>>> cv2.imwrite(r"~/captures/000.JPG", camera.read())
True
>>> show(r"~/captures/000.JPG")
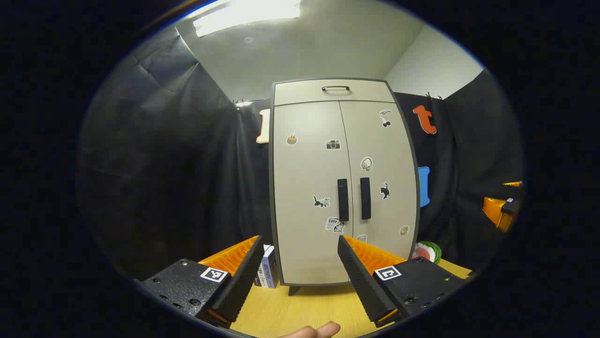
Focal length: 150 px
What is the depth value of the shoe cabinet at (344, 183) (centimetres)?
42.9

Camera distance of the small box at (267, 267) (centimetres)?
50.3

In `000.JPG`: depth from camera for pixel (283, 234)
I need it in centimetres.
45.6

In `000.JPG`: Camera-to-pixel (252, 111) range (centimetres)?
108.4

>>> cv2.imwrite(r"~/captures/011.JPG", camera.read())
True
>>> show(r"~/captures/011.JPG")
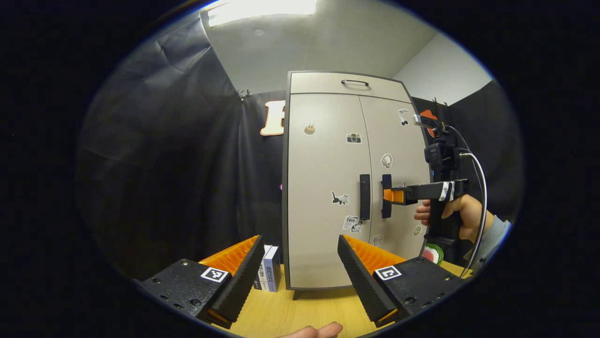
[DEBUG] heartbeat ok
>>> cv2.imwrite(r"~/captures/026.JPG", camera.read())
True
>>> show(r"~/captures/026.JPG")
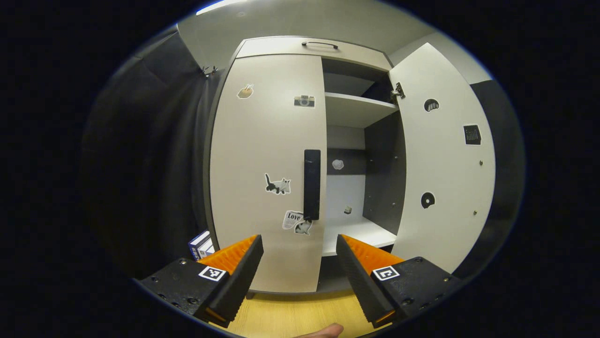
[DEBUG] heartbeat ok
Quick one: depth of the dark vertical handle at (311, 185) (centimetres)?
27.3

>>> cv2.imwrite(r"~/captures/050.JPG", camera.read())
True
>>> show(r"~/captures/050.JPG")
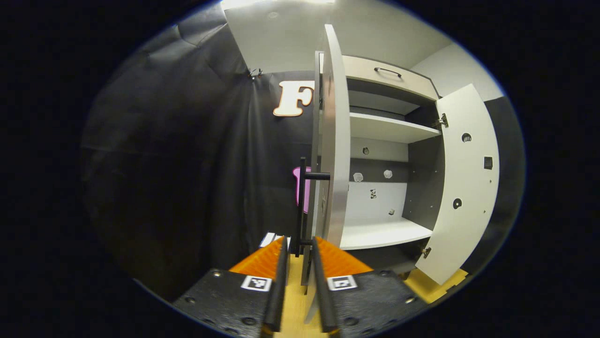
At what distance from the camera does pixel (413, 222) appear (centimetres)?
38.7

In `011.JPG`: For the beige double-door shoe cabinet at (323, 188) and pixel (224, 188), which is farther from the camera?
pixel (224, 188)

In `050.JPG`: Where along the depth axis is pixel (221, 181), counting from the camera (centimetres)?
66.1

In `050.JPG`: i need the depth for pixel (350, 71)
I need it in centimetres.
23.9

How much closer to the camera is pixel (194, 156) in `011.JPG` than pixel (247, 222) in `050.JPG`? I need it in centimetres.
25.5

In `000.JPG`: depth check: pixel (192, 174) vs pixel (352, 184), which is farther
pixel (192, 174)

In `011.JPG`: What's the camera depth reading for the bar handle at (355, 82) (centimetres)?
47.9

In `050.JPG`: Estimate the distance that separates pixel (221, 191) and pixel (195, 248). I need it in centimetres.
35.2

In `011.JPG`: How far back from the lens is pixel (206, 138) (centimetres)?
59.7

